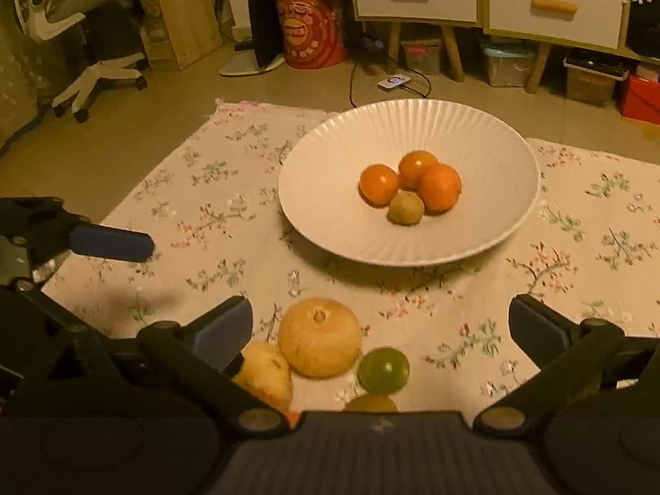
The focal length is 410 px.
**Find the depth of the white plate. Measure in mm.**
It's roughly 348 mm from the lens.

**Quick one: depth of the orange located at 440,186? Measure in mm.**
The orange located at 440,186 sits about 320 mm away.

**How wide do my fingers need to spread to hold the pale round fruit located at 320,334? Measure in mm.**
I'd say 50 mm.

